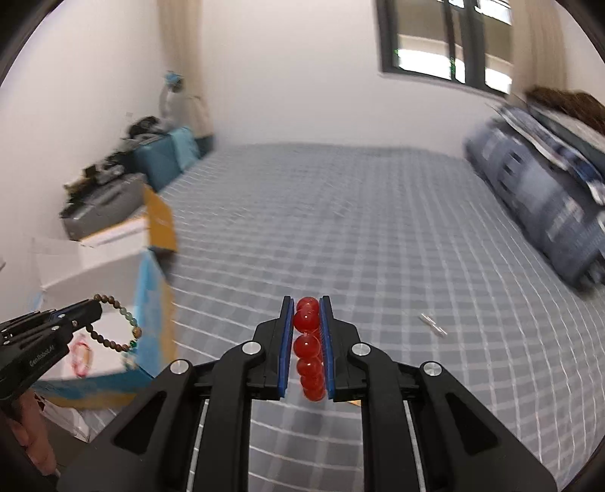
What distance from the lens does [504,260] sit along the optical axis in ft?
1.452

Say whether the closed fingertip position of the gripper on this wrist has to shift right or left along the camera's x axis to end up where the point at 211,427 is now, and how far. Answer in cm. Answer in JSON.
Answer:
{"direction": "left", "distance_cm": 2.6}

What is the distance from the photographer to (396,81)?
82.9cm

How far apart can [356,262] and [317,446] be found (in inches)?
14.32

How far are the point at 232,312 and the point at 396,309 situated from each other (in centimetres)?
28.4

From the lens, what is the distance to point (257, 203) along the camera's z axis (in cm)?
75.0

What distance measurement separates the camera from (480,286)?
387 millimetres

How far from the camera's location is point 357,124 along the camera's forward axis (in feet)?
3.330

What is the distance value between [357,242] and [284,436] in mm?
437

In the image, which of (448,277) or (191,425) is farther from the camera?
(448,277)

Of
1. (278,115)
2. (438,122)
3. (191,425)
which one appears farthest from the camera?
(278,115)

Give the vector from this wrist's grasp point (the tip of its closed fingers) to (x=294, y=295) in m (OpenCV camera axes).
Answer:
(-0.027, 0.051, 0.287)

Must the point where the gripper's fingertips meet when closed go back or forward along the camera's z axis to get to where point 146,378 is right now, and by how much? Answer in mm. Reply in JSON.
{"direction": "forward", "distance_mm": 65}

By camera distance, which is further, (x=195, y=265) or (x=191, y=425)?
(x=195, y=265)

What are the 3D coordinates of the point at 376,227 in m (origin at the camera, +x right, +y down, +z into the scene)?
(0.177, -0.051, 0.598)

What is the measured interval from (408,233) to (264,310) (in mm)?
412

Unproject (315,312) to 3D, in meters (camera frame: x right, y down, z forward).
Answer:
(0.004, 0.034, 0.118)

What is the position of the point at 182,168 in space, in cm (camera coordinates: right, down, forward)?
(-67.8, -41.6, 106.6)

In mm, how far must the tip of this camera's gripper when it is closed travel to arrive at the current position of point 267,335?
44

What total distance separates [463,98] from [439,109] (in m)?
0.153

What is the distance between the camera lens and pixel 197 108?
1.014m

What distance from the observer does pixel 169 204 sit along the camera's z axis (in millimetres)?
798

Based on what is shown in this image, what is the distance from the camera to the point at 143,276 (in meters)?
0.289

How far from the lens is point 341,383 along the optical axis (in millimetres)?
65

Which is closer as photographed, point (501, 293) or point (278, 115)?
point (501, 293)

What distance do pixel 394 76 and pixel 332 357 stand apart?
3.868 feet

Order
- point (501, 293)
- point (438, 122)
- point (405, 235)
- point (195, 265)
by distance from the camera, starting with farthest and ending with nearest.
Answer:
point (438, 122) > point (405, 235) > point (195, 265) > point (501, 293)
